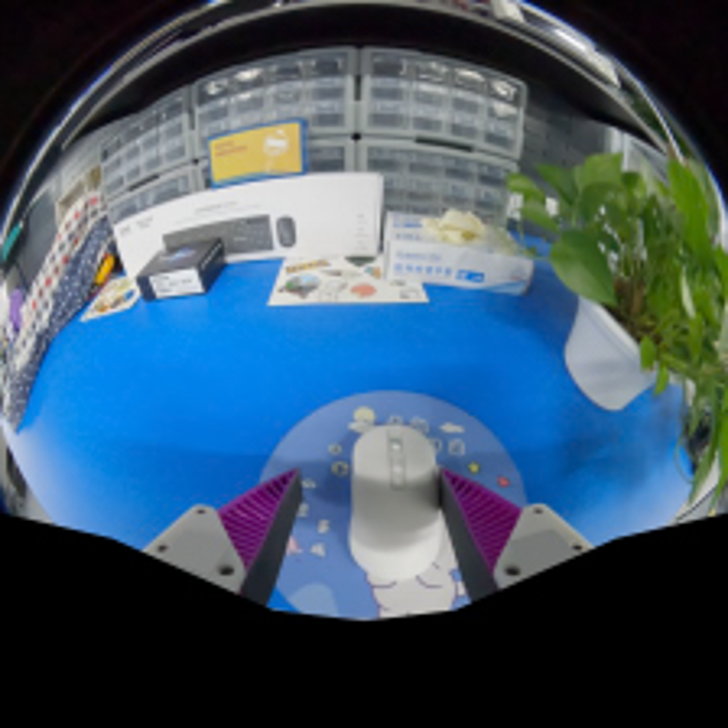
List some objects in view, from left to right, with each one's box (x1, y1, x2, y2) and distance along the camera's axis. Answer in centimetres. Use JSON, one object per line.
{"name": "small black box", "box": [136, 237, 224, 299], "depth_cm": 33.8}
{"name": "clear plastic drawer cabinet", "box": [198, 136, 358, 188], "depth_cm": 35.6}
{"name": "yellow box", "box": [208, 120, 309, 185], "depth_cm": 29.7}
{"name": "sticker sheet", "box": [270, 257, 429, 306], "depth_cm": 38.7}
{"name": "clear plastic drawer cabinet", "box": [358, 136, 517, 224], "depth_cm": 39.1}
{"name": "blue white glove box", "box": [384, 211, 533, 296], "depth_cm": 35.5}

